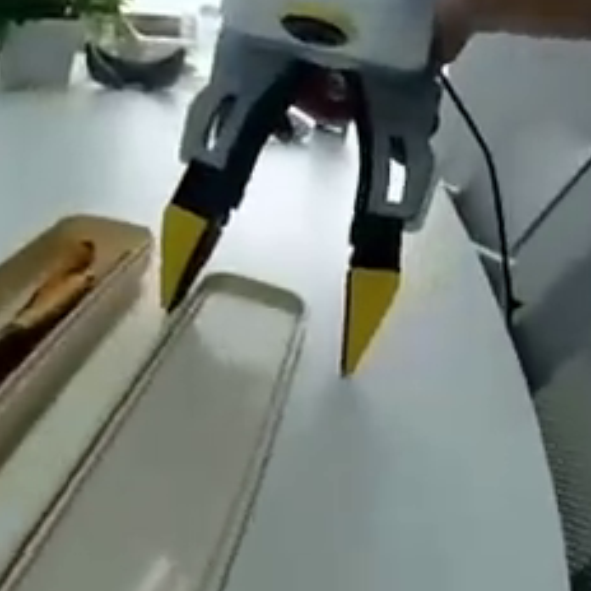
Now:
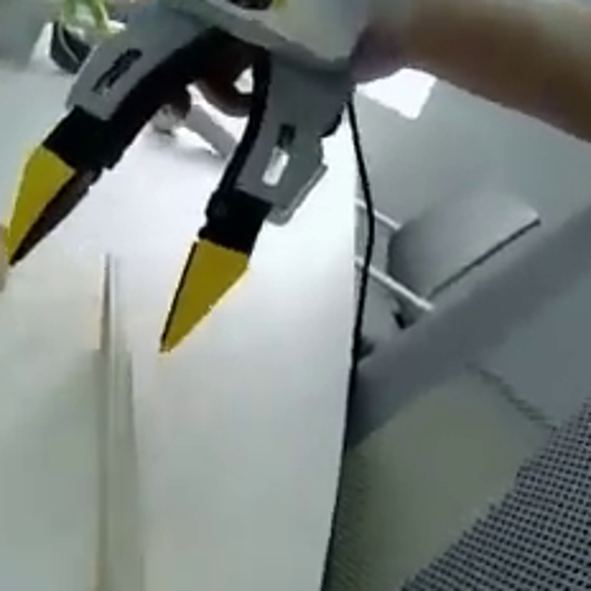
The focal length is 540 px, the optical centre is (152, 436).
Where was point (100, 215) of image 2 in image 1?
hidden
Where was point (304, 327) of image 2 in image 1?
[446, 293]
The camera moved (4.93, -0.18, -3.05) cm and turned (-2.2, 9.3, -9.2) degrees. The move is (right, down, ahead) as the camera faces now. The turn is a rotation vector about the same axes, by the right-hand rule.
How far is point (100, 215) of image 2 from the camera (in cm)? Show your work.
In image 1: hidden, so can't triangulate
Depth ≈ 38.9 cm
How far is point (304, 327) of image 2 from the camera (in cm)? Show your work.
In image 1: (446, 293)
Lens distortion: too large to triangulate
Depth ≈ 36.8 cm
